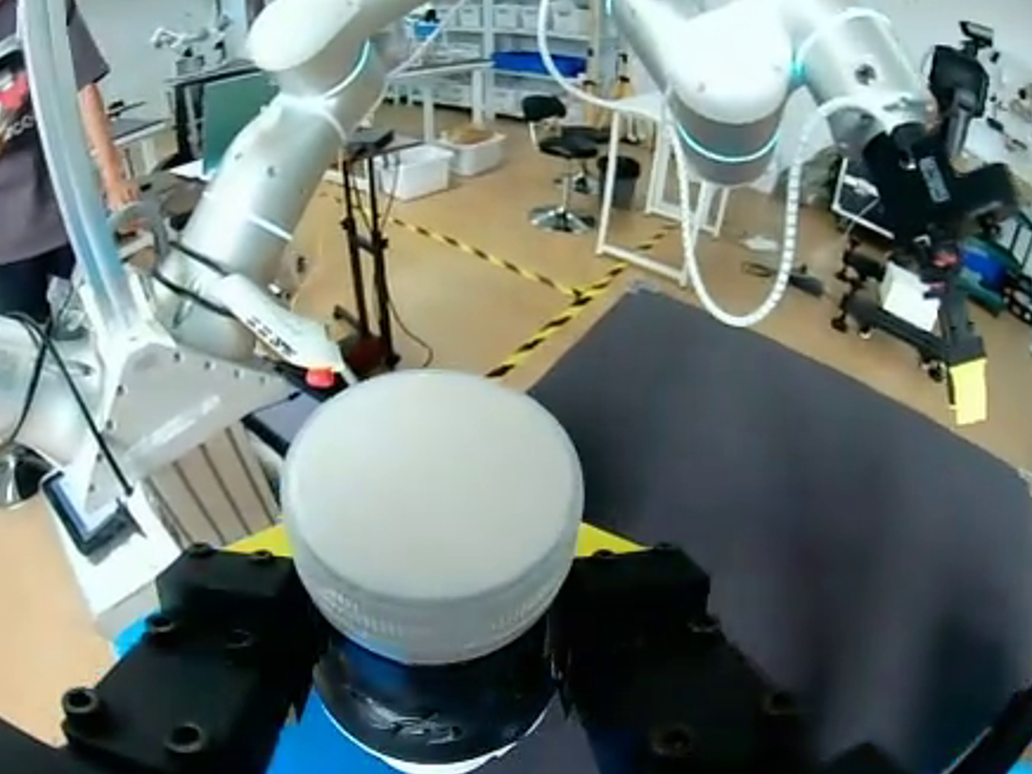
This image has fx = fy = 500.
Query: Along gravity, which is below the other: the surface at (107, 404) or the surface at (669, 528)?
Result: The surface at (669, 528)
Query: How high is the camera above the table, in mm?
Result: About 337 millimeters
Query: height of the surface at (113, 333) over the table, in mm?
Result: About 96 millimeters
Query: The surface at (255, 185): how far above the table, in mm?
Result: About 161 millimeters
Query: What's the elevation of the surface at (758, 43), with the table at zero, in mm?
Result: About 336 millimeters
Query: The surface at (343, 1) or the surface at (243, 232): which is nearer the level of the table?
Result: The surface at (243, 232)
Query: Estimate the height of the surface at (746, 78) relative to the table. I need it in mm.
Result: About 305 millimeters
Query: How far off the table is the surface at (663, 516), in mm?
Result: About 0 millimeters
